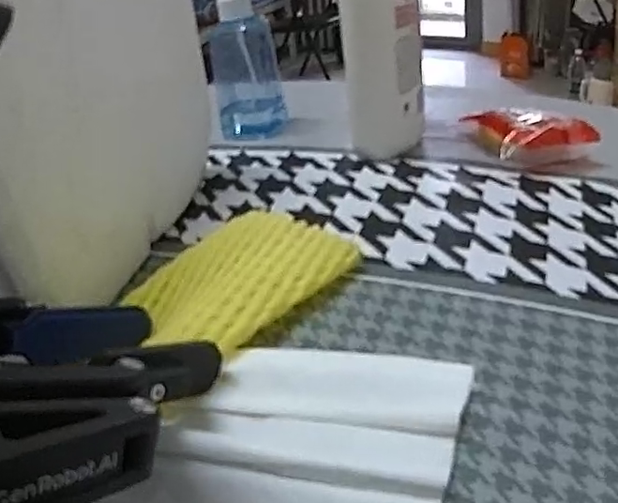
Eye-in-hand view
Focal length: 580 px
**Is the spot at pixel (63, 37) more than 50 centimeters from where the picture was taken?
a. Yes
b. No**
b. No

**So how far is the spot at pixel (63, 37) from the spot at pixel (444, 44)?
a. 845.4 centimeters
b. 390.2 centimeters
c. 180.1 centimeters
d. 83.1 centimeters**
b. 390.2 centimeters

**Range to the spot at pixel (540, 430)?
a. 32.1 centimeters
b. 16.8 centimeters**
b. 16.8 centimeters

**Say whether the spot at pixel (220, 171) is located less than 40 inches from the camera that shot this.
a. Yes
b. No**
a. Yes

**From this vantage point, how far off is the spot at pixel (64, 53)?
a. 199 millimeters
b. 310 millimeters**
a. 199 millimeters

